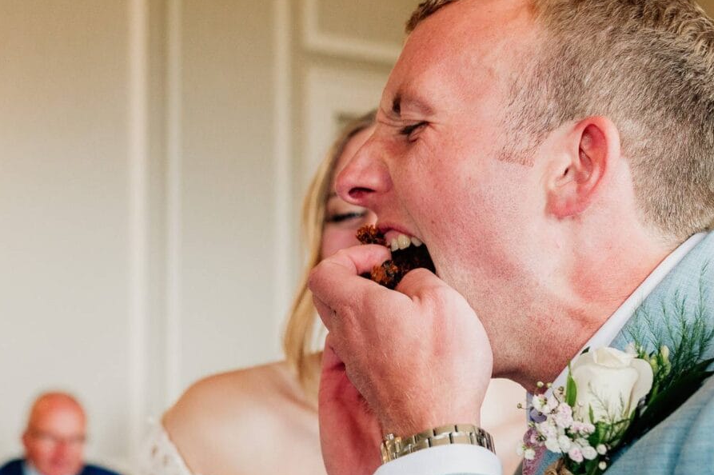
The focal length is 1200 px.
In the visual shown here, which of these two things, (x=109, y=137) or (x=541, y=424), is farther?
(x=109, y=137)

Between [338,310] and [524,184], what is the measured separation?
0.68ft

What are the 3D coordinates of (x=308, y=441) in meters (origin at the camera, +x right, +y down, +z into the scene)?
(-0.08, 0.34, 1.97)

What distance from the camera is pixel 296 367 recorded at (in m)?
2.02

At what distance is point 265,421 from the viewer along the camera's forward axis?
198 centimetres

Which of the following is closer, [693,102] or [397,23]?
[693,102]

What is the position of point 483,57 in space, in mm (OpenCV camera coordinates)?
(118, -167, 1126)

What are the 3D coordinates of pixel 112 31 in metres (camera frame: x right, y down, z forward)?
(-1.02, -0.86, 5.20)

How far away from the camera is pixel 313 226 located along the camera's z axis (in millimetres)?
2066

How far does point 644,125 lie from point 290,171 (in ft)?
14.5

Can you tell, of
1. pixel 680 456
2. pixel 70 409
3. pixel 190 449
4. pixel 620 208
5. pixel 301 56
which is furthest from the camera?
pixel 301 56

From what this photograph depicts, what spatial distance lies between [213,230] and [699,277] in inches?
172

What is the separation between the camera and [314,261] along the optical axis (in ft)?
6.72

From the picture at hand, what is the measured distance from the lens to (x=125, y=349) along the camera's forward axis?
16.9 feet

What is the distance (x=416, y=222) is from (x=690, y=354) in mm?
296

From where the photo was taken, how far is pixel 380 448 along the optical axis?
103 centimetres

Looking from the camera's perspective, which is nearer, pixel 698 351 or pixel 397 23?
pixel 698 351

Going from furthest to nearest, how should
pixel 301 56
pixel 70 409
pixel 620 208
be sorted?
pixel 301 56 → pixel 70 409 → pixel 620 208

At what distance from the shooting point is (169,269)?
17.1ft

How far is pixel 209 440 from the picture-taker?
197cm

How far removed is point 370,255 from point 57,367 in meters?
4.04

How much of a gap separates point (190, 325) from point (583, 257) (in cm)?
426

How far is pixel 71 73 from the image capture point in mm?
5098
